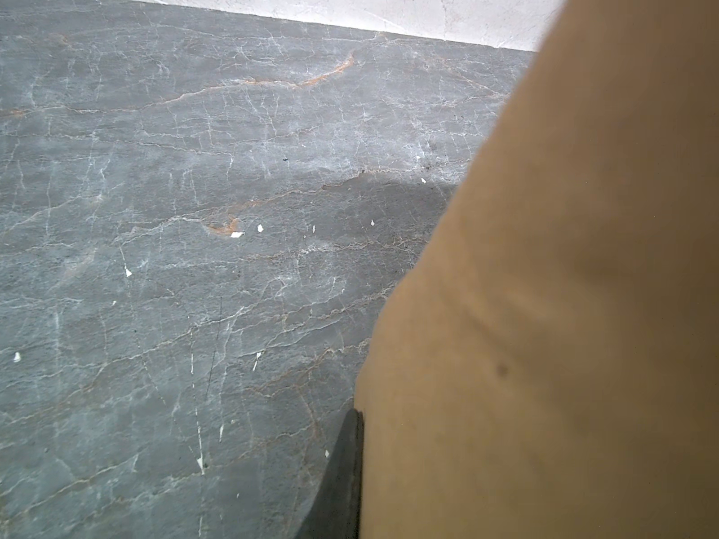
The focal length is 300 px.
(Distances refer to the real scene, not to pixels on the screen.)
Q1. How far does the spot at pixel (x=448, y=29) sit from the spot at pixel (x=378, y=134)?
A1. Straight-line distance, the spot at pixel (x=378, y=134) to the spot at pixel (x=448, y=29): 8.9in.

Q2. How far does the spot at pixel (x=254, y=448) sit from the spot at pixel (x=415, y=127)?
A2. Straight-line distance, the spot at pixel (x=415, y=127) to the spot at pixel (x=254, y=448): 9.6in.

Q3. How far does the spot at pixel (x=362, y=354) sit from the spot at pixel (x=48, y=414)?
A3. Straight-line distance, the spot at pixel (x=48, y=414) to the spot at pixel (x=362, y=354): 5.5in.

